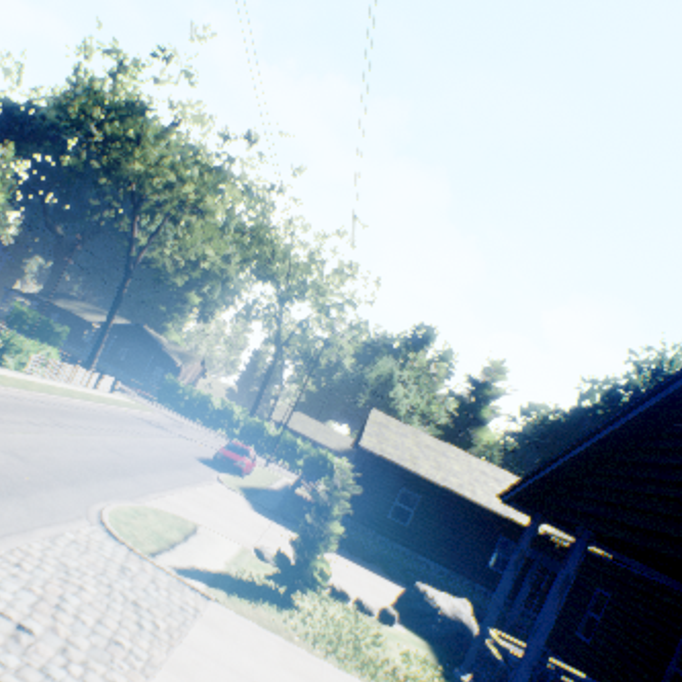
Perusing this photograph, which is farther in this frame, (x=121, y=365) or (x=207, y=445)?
(x=121, y=365)

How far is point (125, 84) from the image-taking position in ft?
137

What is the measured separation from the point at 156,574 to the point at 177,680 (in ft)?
13.2

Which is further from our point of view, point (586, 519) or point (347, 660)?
point (347, 660)

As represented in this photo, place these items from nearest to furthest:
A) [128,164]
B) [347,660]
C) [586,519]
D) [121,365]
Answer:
[586,519] < [347,660] < [128,164] < [121,365]

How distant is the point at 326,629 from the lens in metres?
14.7

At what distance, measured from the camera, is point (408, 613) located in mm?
20022

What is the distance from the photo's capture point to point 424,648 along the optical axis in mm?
18121

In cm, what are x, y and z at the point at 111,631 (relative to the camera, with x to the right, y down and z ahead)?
(-341, 431, 907)

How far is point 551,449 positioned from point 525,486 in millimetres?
74397

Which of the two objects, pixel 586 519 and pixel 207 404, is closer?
pixel 586 519

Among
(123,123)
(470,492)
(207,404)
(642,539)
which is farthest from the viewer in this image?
(207,404)

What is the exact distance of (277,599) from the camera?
50.7 feet

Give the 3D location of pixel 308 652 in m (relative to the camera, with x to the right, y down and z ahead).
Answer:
(-0.71, 6.26, 12.78)

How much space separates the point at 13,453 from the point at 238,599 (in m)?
7.41

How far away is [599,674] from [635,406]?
40.0 feet

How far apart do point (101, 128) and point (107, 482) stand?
3164 cm

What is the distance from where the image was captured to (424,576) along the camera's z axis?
3099cm

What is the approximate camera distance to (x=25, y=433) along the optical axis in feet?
63.9

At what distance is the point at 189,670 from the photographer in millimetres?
9234

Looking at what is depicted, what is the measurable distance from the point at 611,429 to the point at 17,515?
10.6m

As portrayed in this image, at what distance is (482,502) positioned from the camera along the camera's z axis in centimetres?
3036

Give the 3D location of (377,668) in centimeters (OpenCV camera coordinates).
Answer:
(72, 706, 1384)
